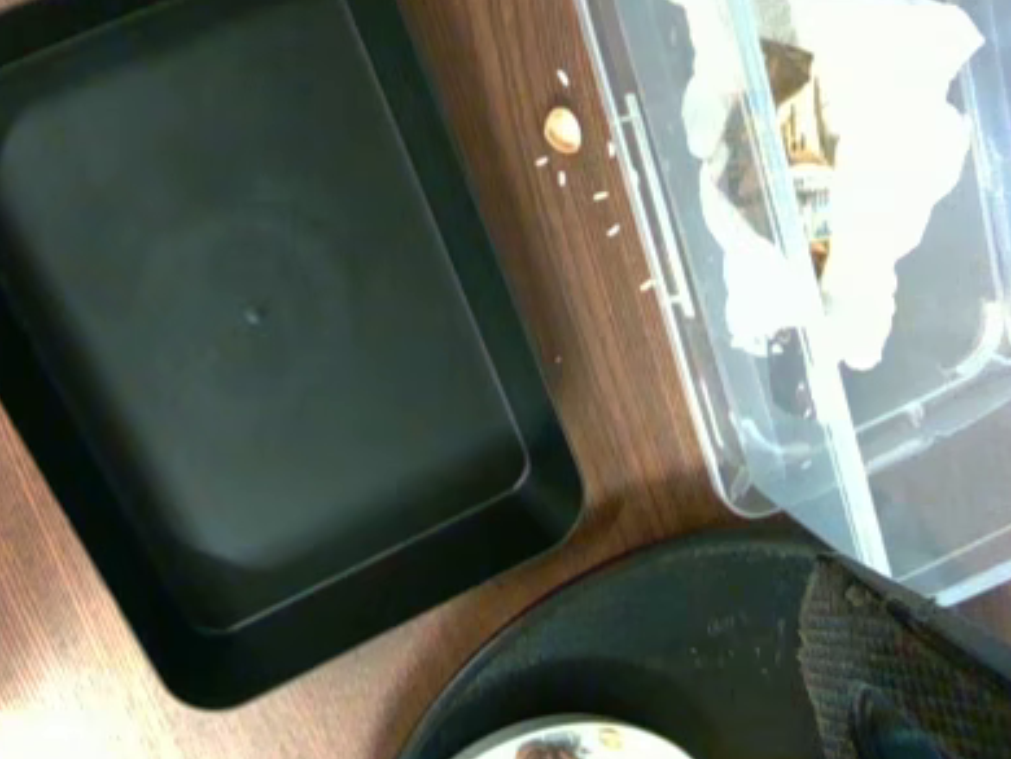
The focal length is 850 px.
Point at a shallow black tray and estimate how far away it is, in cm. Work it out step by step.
Position in the image: (156, 151)
Edge pixels: (2, 403), (474, 215)
Apparent size = sqrt((474 - 2)**2 + (403 - 215)**2) = 508 px
Physical size ~ 19.8 cm
Distance = focal length * physical size / apparent size = 850 * 19.8 / 508 = 33.1 cm
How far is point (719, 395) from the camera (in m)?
0.397
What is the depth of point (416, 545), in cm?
38.0
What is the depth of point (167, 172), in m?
0.330
